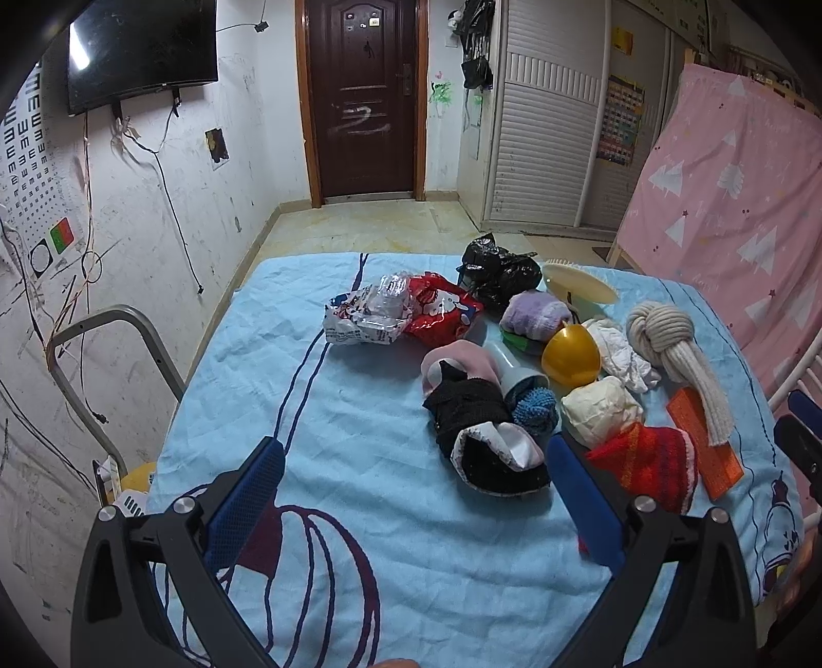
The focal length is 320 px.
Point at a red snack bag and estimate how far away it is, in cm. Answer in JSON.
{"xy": [446, 309], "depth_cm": 21.3}
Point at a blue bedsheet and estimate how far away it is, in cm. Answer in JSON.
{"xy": [378, 557], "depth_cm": 13.0}
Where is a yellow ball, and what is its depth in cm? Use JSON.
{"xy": [572, 360], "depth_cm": 18.4}
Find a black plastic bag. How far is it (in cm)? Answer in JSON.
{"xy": [494, 274], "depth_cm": 24.2}
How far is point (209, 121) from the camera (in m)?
0.987
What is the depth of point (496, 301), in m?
0.241
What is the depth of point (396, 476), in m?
0.162
